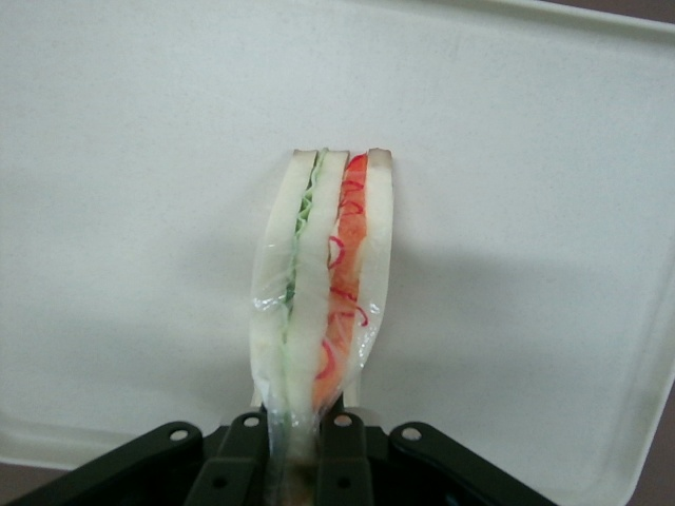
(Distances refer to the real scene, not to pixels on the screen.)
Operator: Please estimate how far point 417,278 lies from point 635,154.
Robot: 0.12 m
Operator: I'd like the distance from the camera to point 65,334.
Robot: 0.22 m
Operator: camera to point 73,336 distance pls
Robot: 0.22 m
